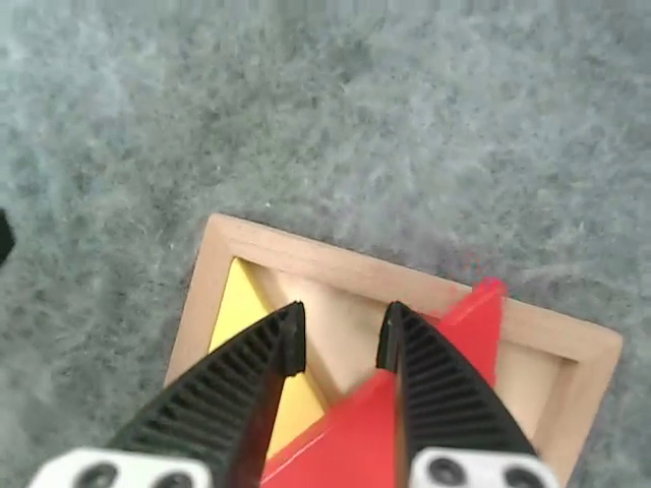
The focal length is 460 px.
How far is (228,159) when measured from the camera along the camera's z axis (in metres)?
0.133

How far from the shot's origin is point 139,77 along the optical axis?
0.430 feet

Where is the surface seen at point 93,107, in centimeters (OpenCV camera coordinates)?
(-7.0, -4.0, 13.3)

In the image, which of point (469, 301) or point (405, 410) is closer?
point (405, 410)

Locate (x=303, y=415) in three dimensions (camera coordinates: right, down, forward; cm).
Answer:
(-0.9, 5.0, 13.3)

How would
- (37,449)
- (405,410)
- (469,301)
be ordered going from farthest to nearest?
(37,449) > (469,301) > (405,410)

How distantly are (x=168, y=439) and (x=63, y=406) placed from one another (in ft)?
0.292

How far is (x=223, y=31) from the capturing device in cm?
12.9

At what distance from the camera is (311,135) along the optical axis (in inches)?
5.18

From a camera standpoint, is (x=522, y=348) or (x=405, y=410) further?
(x=522, y=348)

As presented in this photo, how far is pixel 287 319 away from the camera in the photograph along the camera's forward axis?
4.61 inches

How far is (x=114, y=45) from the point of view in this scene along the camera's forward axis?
0.130 metres

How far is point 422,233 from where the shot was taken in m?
0.134

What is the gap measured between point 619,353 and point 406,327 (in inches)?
2.77

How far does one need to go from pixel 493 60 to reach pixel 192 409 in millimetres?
116

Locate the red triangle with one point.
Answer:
(473,320)

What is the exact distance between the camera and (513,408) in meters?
0.139

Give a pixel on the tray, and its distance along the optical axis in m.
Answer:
(336, 259), 0.132 m

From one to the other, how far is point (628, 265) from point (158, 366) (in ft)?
0.470
